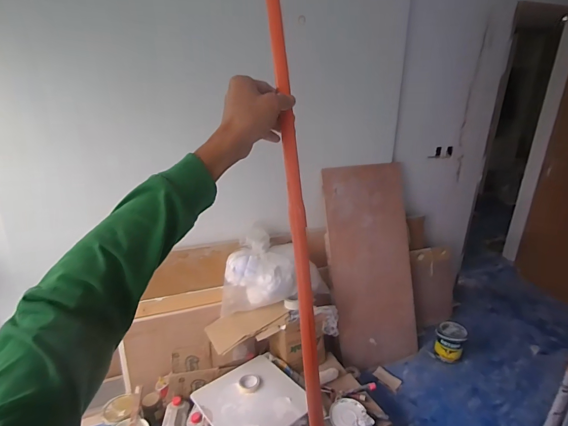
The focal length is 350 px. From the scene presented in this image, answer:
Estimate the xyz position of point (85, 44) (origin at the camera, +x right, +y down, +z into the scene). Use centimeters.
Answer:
(-85.7, -72.4, 155.4)

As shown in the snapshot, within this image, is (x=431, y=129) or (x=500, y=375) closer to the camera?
(x=500, y=375)

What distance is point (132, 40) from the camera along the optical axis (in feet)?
5.298

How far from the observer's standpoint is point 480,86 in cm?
230.5

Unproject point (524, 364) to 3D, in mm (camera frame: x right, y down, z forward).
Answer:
(1453, 920, 2022)

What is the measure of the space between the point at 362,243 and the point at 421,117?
0.988 metres

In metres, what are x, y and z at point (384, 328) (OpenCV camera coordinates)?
(0.635, 0.734, 2.142)

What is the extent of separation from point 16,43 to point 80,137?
423mm

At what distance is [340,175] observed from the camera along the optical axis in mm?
2045

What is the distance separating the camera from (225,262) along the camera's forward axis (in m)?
1.933

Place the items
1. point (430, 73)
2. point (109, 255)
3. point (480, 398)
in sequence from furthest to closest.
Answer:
point (430, 73), point (480, 398), point (109, 255)

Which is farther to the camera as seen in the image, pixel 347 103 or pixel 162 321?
pixel 347 103

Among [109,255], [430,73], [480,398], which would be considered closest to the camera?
[109,255]

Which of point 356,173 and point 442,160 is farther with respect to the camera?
point 442,160

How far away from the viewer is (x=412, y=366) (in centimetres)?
205.6

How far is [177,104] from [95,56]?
399 millimetres

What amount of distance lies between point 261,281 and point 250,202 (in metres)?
0.434

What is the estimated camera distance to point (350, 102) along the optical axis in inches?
81.07

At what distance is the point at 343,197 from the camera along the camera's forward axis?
6.786 ft

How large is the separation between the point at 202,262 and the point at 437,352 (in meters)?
1.574

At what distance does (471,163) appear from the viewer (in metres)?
2.475

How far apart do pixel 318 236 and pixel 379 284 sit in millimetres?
501

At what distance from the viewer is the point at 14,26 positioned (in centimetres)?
149.7
